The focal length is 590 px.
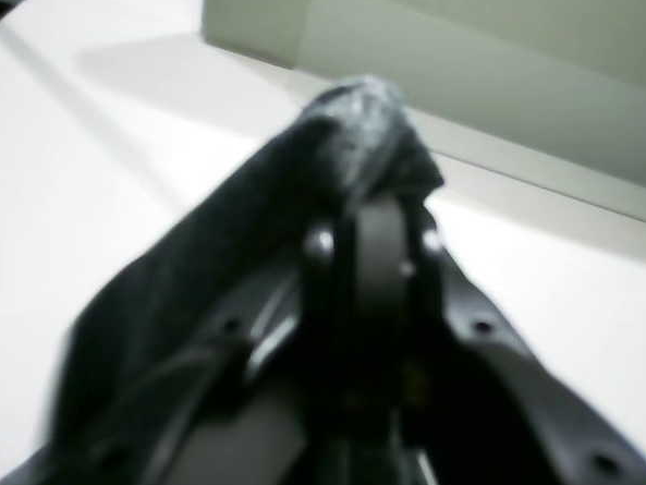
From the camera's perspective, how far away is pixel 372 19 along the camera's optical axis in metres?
0.568

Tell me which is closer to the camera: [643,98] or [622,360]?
[622,360]

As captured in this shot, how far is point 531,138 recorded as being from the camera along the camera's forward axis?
606 mm

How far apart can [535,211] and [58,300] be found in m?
0.402

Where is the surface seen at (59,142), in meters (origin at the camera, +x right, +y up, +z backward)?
(-0.208, 0.079, -0.488)

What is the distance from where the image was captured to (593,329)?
45.6 centimetres

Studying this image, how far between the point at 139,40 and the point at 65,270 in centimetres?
29.6

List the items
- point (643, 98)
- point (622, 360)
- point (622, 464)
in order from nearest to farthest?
point (622, 464), point (622, 360), point (643, 98)

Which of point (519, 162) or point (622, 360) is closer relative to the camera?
point (622, 360)

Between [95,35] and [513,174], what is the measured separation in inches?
16.86

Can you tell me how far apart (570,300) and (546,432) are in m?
0.446

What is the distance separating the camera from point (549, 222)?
1.751 ft

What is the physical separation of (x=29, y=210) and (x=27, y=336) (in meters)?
0.107

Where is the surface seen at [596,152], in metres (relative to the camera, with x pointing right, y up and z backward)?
(0.281, 0.092, -0.596)

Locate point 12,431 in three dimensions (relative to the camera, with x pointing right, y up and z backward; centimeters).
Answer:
(-17.0, -10.4, -32.9)

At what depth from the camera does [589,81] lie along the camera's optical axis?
1.813 ft

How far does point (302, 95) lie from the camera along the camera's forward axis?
0.595 metres

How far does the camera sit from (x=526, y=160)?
59.4 cm

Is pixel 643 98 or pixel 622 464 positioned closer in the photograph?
pixel 622 464

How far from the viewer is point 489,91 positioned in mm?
585

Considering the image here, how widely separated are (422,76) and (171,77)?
0.241 m

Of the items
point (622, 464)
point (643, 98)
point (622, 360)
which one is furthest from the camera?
point (643, 98)

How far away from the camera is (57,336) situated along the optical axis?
0.373 m
